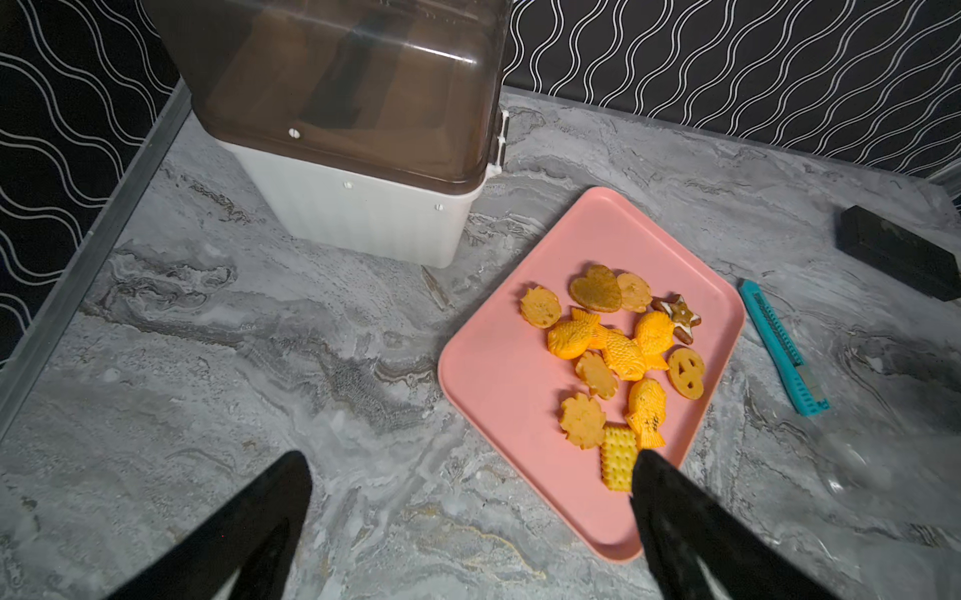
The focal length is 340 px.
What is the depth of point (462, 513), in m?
0.265
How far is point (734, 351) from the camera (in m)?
0.370
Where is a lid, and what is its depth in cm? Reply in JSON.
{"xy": [362, 86], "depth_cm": 16.9}
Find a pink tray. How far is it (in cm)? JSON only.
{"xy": [505, 382], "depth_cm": 30.9}
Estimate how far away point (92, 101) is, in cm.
31.9
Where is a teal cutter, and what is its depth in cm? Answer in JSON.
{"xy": [802, 386], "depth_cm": 35.0}
